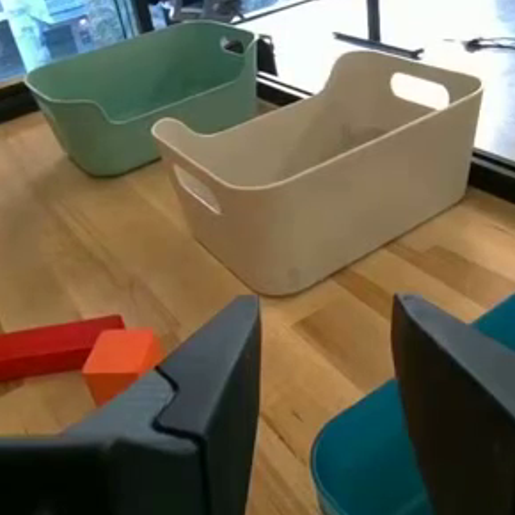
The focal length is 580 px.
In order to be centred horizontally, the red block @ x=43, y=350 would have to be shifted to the right.
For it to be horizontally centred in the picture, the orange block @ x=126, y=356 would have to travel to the right.
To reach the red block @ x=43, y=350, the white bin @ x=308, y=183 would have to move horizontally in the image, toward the left.
